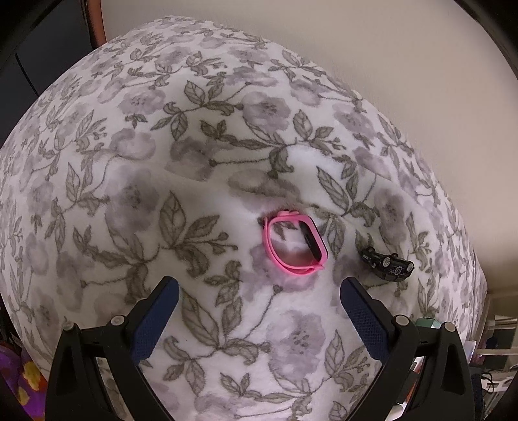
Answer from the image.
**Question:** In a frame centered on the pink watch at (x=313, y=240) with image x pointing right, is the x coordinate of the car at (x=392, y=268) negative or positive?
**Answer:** positive

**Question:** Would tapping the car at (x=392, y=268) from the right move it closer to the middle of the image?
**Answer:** yes

